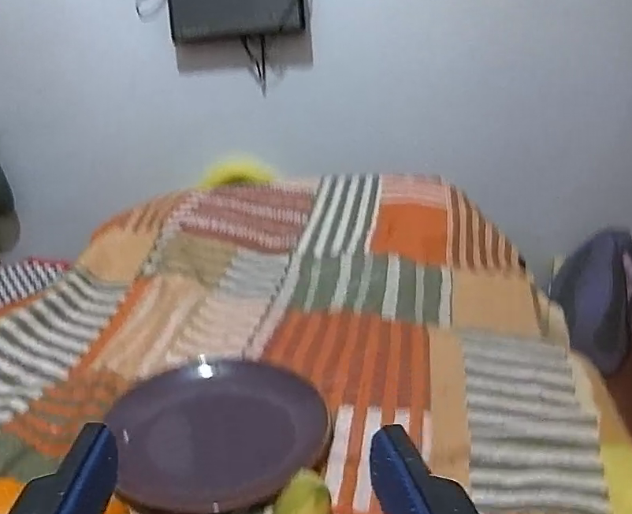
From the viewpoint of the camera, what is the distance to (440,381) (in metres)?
0.436

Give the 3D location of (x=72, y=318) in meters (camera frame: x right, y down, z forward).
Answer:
(-0.299, 0.071, 0.545)

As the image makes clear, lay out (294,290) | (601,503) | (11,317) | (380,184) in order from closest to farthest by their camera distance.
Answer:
(601,503), (11,317), (294,290), (380,184)

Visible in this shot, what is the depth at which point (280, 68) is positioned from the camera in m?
1.401

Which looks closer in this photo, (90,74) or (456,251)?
(456,251)

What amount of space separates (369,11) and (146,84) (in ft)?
2.386

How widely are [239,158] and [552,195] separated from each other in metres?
1.041

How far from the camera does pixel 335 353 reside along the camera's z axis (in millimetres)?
482

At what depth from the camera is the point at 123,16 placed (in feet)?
4.367

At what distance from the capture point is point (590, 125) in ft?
4.606

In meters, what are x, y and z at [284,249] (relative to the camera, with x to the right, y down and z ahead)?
(-0.046, -0.011, 0.702)

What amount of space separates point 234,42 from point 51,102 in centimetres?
66.2

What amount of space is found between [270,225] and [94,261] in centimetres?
26.9

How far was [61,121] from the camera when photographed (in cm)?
146.1

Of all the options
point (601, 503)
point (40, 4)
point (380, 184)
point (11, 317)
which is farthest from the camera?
point (40, 4)

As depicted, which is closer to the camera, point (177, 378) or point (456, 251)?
point (177, 378)

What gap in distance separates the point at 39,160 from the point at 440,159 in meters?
1.365

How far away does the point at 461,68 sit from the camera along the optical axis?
54.05 inches

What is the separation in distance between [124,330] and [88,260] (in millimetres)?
173

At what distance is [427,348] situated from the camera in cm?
48.5

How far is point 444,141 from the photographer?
4.803 ft

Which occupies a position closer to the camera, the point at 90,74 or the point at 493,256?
the point at 493,256

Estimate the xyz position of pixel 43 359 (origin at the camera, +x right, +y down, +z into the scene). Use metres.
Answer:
(-0.302, 0.110, 0.474)
